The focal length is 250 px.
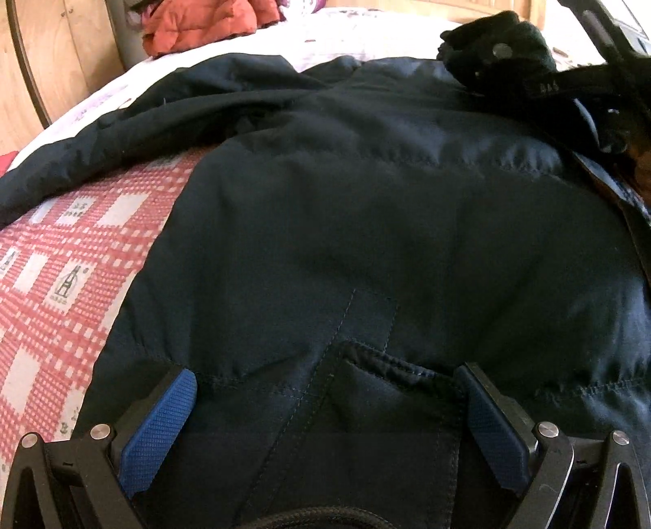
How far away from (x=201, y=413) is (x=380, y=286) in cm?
11.0

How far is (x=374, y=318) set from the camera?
0.404 ft

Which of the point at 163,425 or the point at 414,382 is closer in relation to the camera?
the point at 163,425

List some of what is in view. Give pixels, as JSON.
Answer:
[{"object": "red-and-white checked cloth", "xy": [61, 260]}]

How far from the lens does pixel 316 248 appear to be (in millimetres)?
137

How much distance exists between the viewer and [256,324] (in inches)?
4.65

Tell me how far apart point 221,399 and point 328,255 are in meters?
0.091

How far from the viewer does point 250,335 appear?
0.381ft

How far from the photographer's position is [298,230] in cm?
14.2

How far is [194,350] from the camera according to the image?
0.379ft

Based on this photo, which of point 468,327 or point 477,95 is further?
point 477,95

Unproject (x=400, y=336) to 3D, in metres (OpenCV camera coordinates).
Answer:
(0.038, 0.031, 0.117)

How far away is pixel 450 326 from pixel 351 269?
59mm

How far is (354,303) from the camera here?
12.8cm

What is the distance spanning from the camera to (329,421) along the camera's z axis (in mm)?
98

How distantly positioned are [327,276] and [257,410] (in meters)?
0.074

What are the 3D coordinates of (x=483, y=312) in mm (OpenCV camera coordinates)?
(84, 21, 113)

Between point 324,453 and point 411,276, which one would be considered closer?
point 324,453
